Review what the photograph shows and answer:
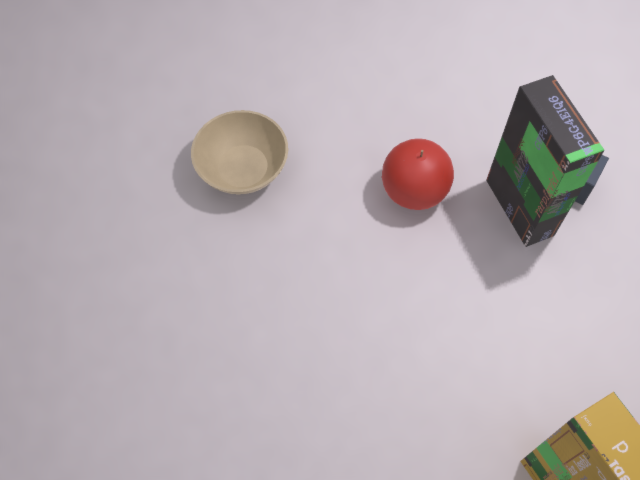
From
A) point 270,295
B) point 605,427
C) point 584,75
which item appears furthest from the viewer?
point 584,75

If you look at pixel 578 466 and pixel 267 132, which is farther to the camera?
pixel 267 132

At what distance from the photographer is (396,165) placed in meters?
0.807

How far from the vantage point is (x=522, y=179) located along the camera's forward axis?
30.74 inches

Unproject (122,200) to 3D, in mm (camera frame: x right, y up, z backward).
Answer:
(-227, 45, -867)

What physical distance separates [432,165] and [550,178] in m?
0.129

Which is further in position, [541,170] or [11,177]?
[11,177]

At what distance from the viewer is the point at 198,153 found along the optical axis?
0.861 meters

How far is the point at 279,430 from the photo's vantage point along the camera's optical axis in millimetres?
746

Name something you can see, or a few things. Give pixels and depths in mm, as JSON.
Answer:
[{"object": "bowl", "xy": [239, 151], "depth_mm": 890}]

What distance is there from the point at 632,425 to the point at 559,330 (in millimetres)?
227

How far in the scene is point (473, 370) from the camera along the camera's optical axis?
771 mm

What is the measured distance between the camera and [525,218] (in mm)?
807

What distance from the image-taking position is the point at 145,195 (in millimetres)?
869

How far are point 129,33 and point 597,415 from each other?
2.404 feet

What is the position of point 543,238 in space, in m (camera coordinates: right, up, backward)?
(0.246, 0.002, -0.831)

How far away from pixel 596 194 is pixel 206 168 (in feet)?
1.469

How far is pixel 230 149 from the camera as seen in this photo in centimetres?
89.1
